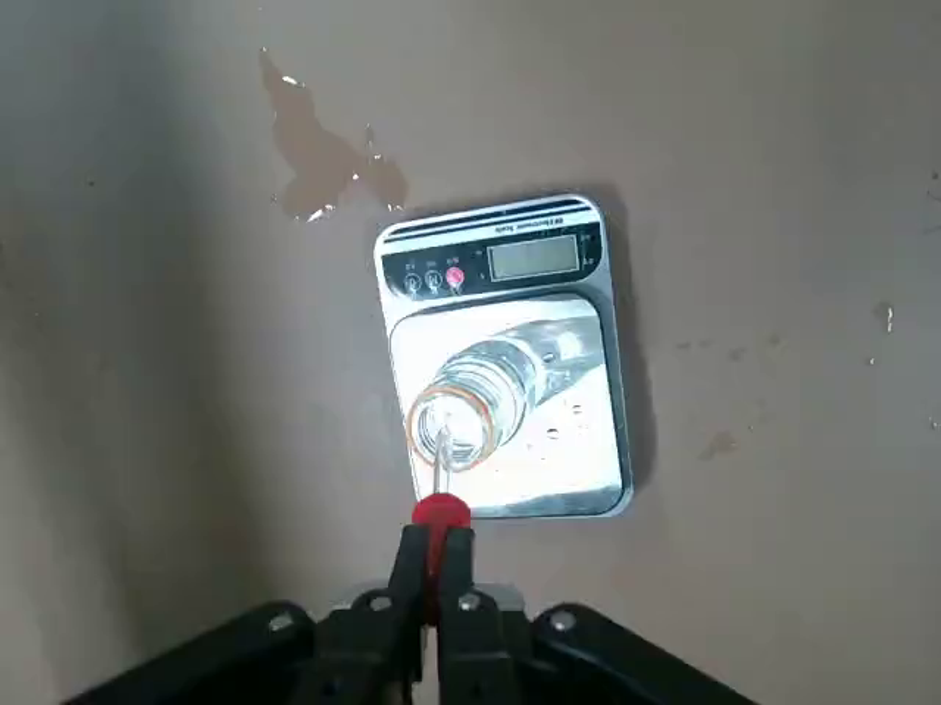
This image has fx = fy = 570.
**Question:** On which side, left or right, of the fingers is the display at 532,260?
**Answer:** For the display at 532,260, it's right.

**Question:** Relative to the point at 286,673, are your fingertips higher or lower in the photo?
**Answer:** The fingertips are higher in the photo.

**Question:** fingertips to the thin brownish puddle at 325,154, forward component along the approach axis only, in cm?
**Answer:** About 25.4cm.

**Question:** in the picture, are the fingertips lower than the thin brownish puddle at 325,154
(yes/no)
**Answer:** Yes.

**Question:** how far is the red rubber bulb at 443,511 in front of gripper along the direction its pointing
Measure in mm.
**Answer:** Looks like 7mm.

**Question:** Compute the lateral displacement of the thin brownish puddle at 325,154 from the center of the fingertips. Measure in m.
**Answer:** 0.093m to the left, approximately.

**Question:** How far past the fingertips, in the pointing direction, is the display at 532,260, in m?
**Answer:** Something like 0.202m.

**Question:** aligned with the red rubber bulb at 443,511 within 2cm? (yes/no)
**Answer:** yes

